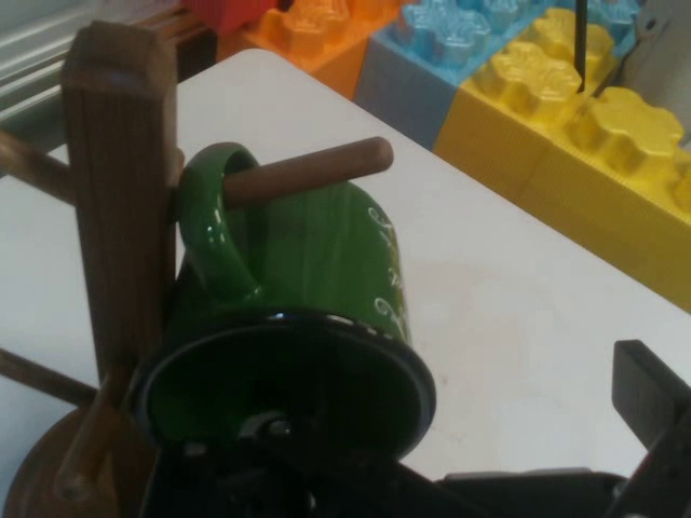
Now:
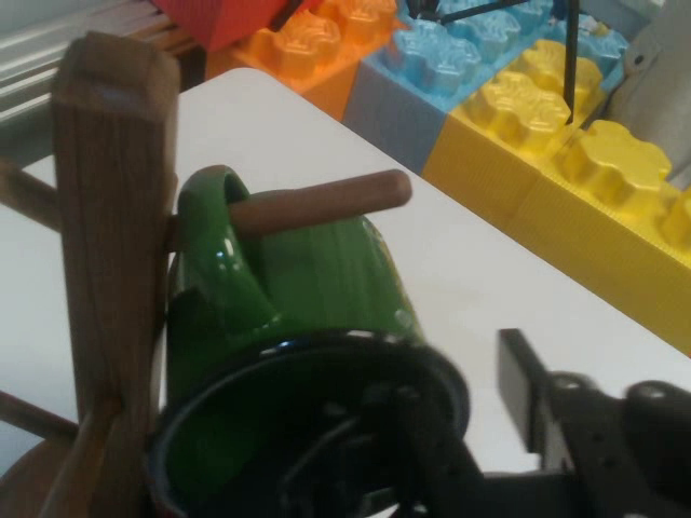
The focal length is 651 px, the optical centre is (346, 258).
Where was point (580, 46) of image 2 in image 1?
[590, 13]
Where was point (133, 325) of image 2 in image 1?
[146, 289]
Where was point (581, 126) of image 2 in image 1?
[593, 94]
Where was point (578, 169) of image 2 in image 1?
[590, 138]
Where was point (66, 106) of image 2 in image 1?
[74, 89]
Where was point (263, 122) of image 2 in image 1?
[273, 102]
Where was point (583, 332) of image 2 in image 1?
[592, 298]
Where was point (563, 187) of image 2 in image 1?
[575, 156]
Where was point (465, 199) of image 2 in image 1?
[478, 171]
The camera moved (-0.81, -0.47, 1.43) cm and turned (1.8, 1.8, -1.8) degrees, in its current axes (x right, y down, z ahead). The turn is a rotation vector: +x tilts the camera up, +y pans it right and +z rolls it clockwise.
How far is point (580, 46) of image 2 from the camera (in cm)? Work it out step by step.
In image 1: (590, 13)
Lens distortion: small
Corrected for the turn = (590, 13) rotated by (-1.8, -1.8, 1.8) degrees = (571, 46)
Parallax in x = 571 - 580 = -9 px, too small to triangulate
Estimated depth ≈ 107.9 cm
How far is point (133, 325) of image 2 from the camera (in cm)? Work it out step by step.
In image 1: (146, 289)
Lens distortion: small
Corrected for the turn = (146, 289) rotated by (-1.8, -1.8, 1.8) degrees = (122, 303)
Parallax in y = 303 - 325 = -22 px
Pixels from centre = 303 - 258 = 45 px
Depth = (focal length · move down - pixels from centre · move ahead) / parallax = (651 · (-0.47) - 45 · 1.43) / (-22) = (-305.97 - 64.35) / (-22) = -370.32 / (-22) = 16.8 cm
